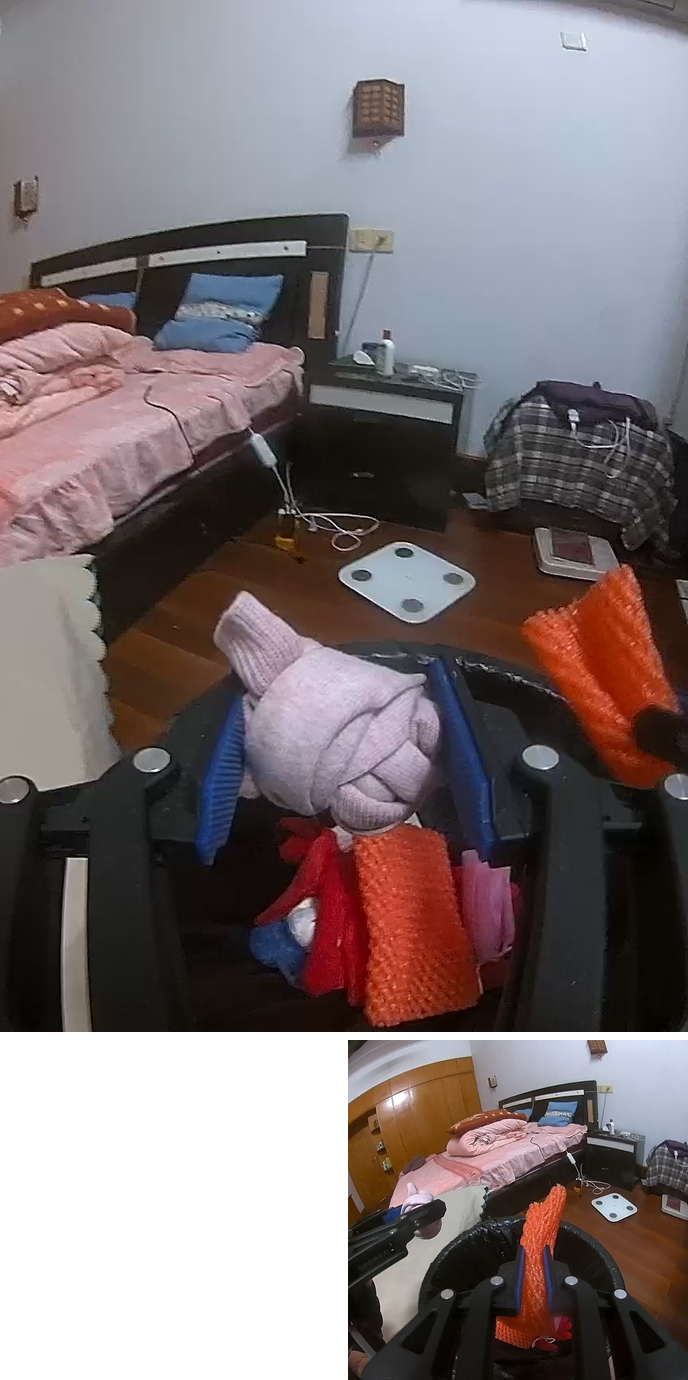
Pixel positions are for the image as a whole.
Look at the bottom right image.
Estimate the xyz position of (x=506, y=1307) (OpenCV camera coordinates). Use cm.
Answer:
(-0.7, 4.7, 6.7)

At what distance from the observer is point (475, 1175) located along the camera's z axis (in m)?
0.971

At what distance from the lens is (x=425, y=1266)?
0.315 metres

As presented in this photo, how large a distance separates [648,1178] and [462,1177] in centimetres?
142.6

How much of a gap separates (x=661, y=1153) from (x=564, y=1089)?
4.214ft

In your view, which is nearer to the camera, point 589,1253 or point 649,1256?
point 589,1253

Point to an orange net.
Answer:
(541, 1244)

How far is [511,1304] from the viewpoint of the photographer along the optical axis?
69 millimetres

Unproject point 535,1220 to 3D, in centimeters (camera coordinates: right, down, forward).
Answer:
(1.5, 0.9, 13.8)

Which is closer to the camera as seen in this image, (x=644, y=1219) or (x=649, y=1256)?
(x=649, y=1256)

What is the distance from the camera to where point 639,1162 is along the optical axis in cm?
109.0

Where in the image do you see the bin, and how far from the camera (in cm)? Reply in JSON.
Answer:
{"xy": [585, 1236], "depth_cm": 27.0}

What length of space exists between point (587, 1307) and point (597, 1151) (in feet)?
4.816

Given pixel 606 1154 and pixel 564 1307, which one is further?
pixel 606 1154

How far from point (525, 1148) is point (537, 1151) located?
95 mm

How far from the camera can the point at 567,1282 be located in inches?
3.01

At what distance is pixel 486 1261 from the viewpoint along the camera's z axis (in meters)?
0.346

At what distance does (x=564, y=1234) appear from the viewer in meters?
0.300

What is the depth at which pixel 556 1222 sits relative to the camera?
5.17 inches
